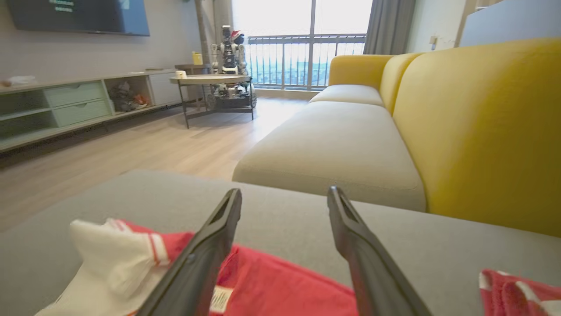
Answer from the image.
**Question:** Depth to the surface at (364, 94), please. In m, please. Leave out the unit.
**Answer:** 1.76

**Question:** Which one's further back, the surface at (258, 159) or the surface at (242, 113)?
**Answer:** surface at (242, 113)

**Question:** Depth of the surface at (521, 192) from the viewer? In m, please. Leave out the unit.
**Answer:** 0.41

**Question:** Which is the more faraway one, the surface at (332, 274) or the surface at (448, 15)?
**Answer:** surface at (448, 15)

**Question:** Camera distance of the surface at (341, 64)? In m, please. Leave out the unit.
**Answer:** 2.53

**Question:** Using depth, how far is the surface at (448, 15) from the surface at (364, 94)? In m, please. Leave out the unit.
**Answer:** 0.75

